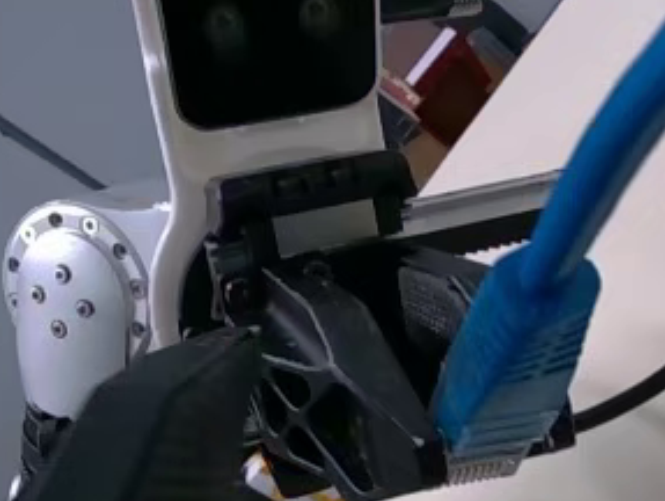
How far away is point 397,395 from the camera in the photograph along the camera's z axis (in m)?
0.133

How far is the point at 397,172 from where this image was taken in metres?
0.191

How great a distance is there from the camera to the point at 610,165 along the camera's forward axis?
0.223 ft

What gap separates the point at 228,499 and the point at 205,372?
14 mm

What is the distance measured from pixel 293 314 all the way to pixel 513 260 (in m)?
0.077

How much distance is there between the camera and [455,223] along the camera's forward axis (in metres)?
0.228

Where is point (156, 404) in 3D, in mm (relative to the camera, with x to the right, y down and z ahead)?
(-14, 13, 77)

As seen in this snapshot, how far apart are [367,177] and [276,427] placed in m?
0.054

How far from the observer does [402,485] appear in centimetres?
13.1

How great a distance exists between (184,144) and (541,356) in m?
0.101

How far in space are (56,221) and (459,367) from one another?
19.8cm

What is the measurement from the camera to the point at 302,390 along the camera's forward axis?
0.159 meters

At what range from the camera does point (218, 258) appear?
0.607ft

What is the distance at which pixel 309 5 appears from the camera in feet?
0.563

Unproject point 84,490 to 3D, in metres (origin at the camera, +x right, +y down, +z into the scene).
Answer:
(-0.018, 0.017, 0.068)

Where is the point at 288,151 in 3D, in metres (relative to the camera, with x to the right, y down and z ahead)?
(-0.008, -0.020, 0.189)

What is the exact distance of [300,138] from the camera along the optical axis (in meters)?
0.188

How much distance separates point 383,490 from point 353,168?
0.071 metres
